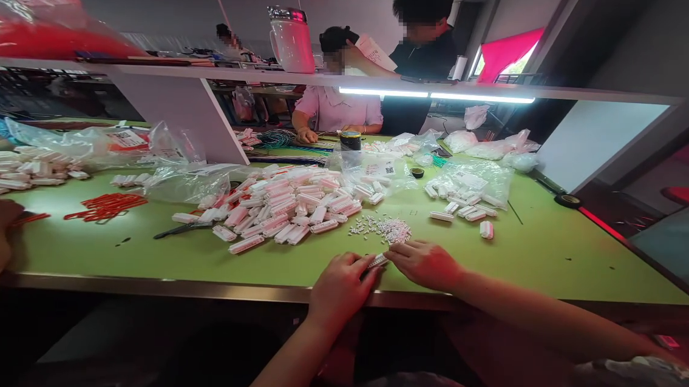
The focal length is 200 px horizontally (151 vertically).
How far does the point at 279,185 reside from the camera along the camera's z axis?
49.0 cm

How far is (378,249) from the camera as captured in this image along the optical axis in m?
0.402

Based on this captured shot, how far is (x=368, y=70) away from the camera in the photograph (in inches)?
32.47

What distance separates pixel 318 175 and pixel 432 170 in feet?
1.314

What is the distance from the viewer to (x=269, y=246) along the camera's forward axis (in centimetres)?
43.9

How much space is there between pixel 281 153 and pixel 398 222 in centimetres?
59.1

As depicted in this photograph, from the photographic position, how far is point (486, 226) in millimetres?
407

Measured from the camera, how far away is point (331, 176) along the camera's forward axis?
0.544 meters

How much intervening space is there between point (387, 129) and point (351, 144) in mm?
644

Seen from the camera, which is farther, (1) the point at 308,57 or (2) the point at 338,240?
(1) the point at 308,57

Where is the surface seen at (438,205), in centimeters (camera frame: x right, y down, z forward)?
(25.8, 4.6, 50.6)

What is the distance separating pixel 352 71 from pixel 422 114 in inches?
19.45

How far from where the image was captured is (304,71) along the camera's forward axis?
0.501 metres

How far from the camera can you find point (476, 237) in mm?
400

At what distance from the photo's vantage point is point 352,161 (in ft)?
1.911

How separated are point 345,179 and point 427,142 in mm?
365

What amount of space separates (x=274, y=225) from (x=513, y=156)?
2.738 feet

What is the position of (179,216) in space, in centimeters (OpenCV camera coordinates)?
(-35.6, 6.4, 52.4)

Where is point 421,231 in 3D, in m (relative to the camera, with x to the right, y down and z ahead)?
(0.176, 0.116, 0.431)
